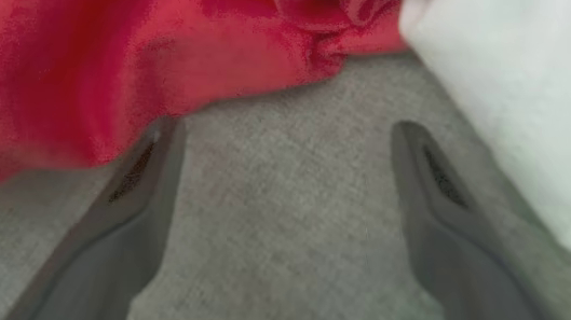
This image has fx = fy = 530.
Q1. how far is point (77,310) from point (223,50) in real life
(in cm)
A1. 7.6

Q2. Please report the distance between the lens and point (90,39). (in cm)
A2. 12.7

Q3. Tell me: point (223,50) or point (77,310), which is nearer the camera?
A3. point (77,310)

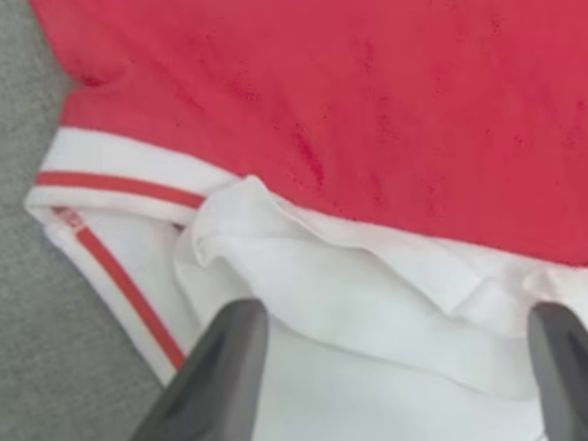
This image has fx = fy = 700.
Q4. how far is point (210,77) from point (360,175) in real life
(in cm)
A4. 4.4

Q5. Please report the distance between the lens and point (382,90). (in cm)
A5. 18.8

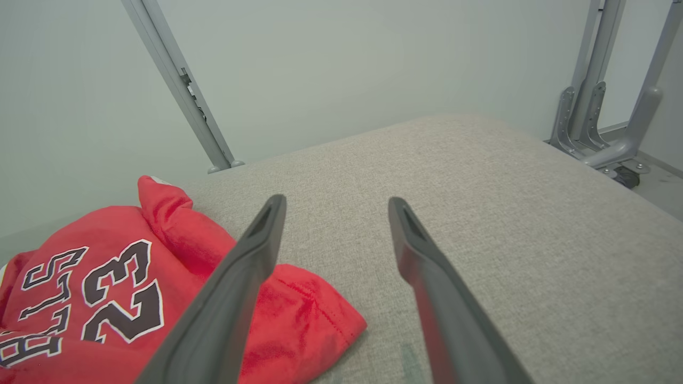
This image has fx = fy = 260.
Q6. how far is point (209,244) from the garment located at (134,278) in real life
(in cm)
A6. 7.7

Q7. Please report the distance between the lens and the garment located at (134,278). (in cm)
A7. 23.1

